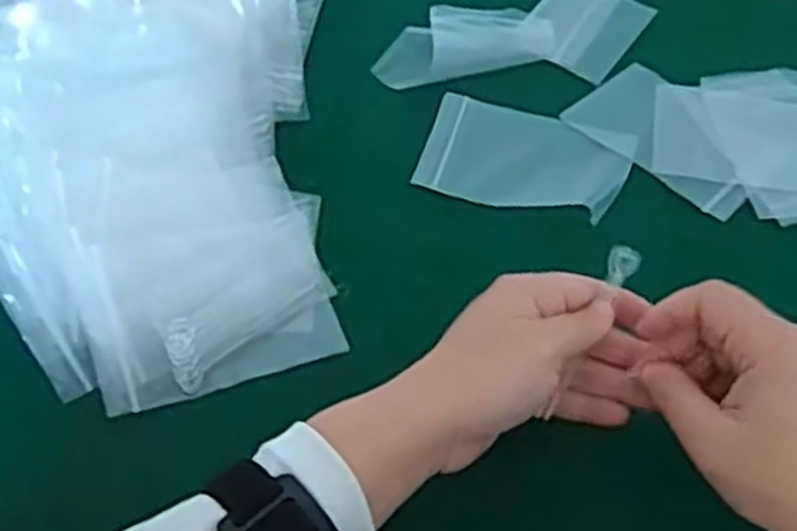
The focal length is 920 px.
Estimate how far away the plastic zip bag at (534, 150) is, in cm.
54.7
